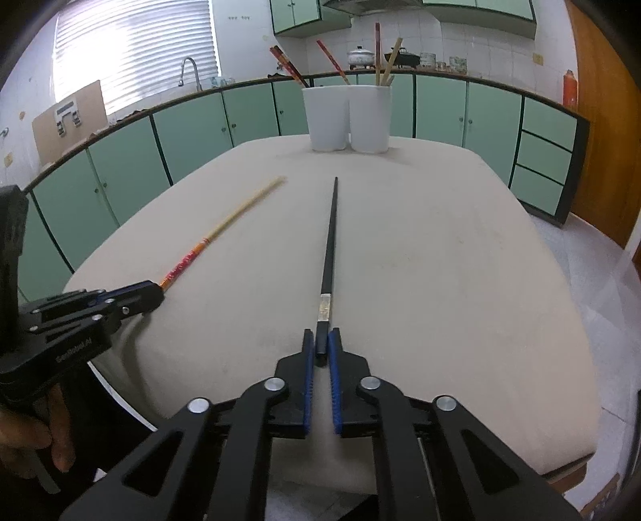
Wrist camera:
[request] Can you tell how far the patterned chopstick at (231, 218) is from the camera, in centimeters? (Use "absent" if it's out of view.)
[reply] 24.4 centimetres
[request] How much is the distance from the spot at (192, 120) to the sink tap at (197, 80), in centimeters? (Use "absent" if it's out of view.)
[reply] 62.6 centimetres
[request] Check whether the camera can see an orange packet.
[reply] no
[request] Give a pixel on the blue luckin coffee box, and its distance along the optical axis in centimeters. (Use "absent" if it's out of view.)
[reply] absent
